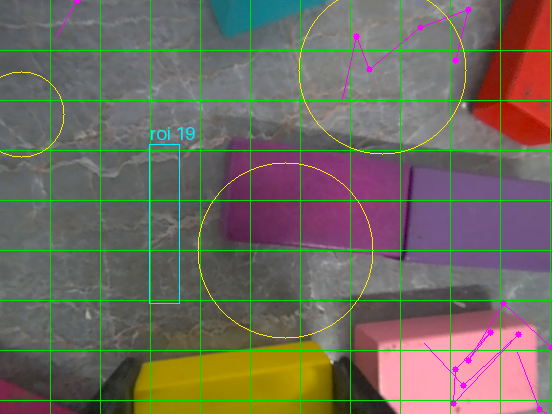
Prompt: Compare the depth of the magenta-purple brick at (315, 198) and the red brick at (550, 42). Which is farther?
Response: The red brick.

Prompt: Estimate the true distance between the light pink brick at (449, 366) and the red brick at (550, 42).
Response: 109 millimeters.

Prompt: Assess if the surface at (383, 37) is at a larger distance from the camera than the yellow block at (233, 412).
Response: Yes.

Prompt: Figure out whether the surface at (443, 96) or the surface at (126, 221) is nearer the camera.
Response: The surface at (126, 221).

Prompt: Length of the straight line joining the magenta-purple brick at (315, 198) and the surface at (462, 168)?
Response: 69 millimeters.

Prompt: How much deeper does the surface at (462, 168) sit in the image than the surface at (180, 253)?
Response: 30 millimeters.

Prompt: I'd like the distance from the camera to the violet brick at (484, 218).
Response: 110 millimeters.

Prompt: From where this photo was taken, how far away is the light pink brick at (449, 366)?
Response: 107 millimeters.

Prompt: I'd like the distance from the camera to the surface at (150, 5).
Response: 91 millimeters.

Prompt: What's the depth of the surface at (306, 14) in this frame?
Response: 106 millimeters.

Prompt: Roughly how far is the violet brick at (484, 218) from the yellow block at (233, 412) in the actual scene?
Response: 100 millimeters.

